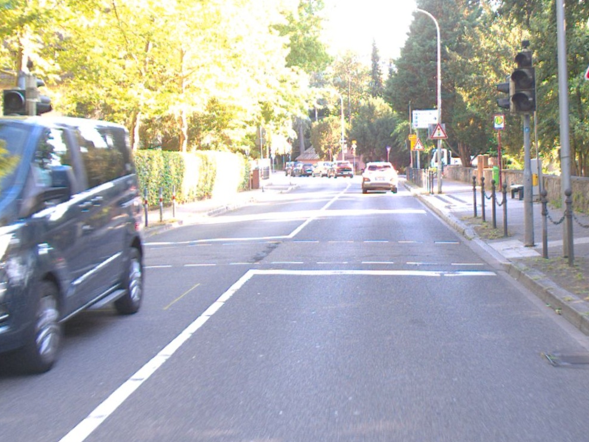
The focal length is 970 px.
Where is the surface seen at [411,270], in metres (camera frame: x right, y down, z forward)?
(1.73, 0.70, 14.30)

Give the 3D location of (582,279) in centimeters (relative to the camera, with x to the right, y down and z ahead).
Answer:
(350, 69, 1157)

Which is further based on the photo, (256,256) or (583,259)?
(256,256)

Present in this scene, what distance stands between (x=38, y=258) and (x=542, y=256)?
987 centimetres

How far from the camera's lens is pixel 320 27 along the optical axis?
65.4 meters

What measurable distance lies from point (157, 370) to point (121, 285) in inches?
105

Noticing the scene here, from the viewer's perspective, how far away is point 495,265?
15.0 metres

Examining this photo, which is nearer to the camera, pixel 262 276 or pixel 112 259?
pixel 112 259

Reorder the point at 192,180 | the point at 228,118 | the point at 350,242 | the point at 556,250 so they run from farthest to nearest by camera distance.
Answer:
the point at 228,118 > the point at 192,180 > the point at 350,242 > the point at 556,250

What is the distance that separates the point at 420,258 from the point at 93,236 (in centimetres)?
802

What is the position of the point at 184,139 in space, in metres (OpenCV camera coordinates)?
(-5.74, -4.09, 51.40)

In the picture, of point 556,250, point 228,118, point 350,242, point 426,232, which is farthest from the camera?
point 228,118

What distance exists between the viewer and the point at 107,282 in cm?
938

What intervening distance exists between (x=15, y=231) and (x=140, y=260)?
3.32 meters

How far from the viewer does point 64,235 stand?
315 inches

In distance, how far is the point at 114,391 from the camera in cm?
697

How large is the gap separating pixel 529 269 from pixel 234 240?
8985 mm

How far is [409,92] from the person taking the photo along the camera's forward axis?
71.9 meters

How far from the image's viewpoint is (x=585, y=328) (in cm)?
913

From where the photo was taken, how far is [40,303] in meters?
7.65

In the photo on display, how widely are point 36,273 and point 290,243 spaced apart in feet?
38.3

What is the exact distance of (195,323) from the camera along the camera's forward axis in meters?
9.71

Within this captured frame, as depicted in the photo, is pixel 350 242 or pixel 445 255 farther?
pixel 350 242
